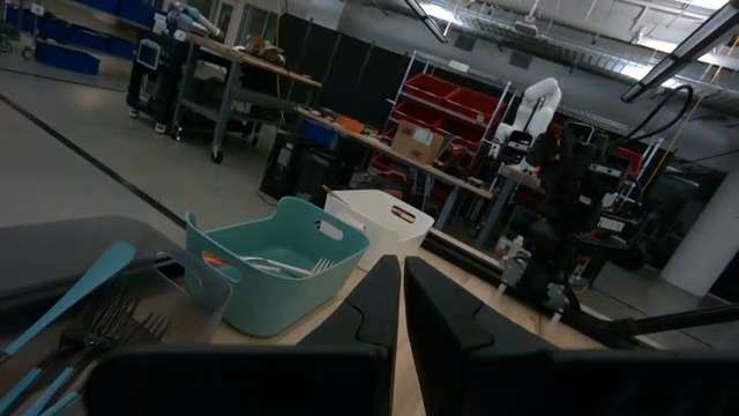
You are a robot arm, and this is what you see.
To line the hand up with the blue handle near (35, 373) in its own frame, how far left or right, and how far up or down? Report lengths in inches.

8.9 inches left, 4.8 inches down

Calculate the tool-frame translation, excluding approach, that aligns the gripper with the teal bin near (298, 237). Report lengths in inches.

4.5 inches left, 6.2 inches down

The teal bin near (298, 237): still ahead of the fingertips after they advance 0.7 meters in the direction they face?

no

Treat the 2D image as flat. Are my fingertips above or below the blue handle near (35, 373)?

above

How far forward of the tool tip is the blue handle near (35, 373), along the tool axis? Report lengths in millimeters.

about 89 millimeters

